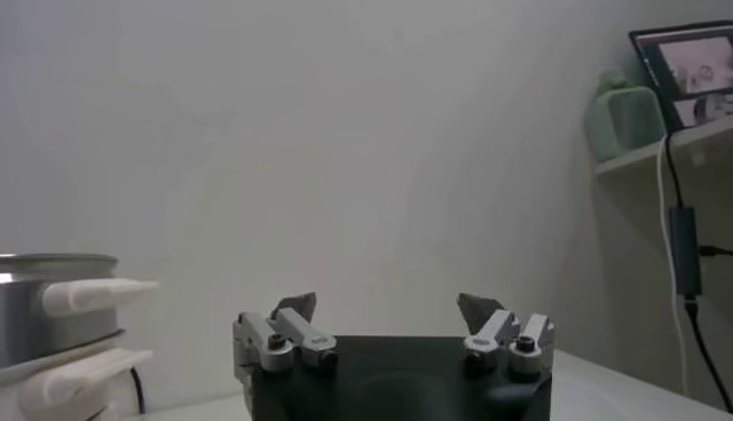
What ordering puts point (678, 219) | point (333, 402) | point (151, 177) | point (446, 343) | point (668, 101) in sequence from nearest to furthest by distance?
1. point (333, 402)
2. point (446, 343)
3. point (678, 219)
4. point (151, 177)
5. point (668, 101)

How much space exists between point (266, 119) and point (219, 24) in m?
0.20

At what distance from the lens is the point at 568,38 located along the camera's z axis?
807 millimetres

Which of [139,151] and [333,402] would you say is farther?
[139,151]

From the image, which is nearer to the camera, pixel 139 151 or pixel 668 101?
pixel 139 151

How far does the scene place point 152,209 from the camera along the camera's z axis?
64.6cm

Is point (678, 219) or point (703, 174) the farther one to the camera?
point (703, 174)

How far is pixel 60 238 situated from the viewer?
62.5 cm

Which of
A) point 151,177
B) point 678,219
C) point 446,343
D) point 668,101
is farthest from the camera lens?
point 668,101

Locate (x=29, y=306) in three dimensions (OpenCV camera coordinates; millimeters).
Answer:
(-246, 68, 268)

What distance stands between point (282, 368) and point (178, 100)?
0.67 meters

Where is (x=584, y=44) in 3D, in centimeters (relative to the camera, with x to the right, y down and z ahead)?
(46.7, -36.7, 81.1)

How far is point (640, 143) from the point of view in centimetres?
73.6

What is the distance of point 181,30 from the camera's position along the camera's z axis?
679 mm

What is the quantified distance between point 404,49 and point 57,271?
661 mm

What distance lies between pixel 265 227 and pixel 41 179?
389 mm

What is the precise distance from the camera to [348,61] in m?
0.72

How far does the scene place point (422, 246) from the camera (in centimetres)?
69.9

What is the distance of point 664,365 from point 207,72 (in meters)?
1.05

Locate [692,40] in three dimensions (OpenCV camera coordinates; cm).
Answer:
(70.0, -37.3, 81.0)

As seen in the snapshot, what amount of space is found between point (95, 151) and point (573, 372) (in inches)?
32.14

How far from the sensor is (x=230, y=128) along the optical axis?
0.67 metres

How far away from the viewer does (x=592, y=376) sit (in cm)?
44.0
